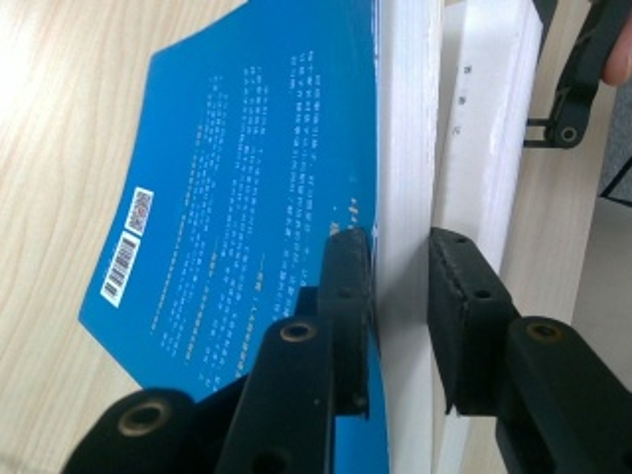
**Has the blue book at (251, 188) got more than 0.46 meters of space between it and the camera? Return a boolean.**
False

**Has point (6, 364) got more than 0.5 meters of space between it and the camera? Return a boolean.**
False

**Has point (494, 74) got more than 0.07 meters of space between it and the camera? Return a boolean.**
True

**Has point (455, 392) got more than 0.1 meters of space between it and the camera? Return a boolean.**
False

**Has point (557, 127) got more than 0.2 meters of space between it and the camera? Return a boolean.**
False

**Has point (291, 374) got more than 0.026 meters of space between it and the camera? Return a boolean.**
True

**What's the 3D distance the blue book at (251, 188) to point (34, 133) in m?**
0.227

